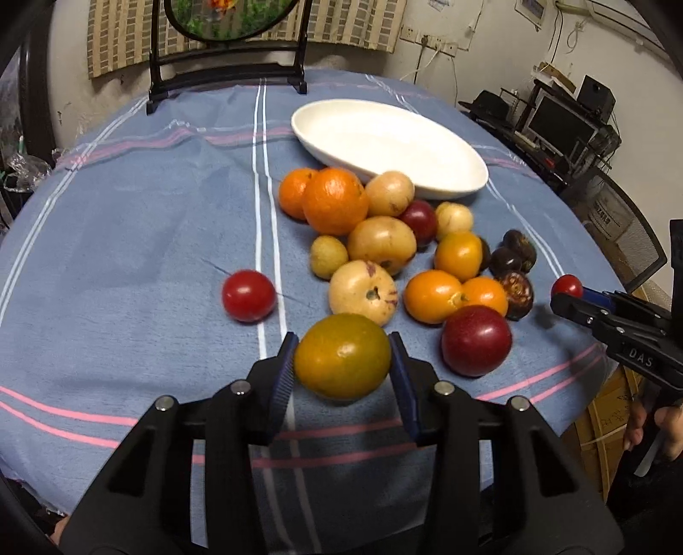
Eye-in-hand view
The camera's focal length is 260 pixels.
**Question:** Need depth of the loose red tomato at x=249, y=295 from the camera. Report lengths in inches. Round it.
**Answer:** Around 5 in.

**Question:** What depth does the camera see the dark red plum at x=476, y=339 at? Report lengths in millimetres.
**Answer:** About 120 mm.

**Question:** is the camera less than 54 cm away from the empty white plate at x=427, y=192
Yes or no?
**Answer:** yes

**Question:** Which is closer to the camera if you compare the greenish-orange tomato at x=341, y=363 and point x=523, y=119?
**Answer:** I'd say the greenish-orange tomato at x=341, y=363.

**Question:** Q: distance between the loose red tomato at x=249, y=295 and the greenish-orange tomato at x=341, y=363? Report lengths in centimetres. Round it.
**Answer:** Looks like 7 cm.

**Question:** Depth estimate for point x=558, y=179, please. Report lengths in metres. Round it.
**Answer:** Looks like 0.74 m.

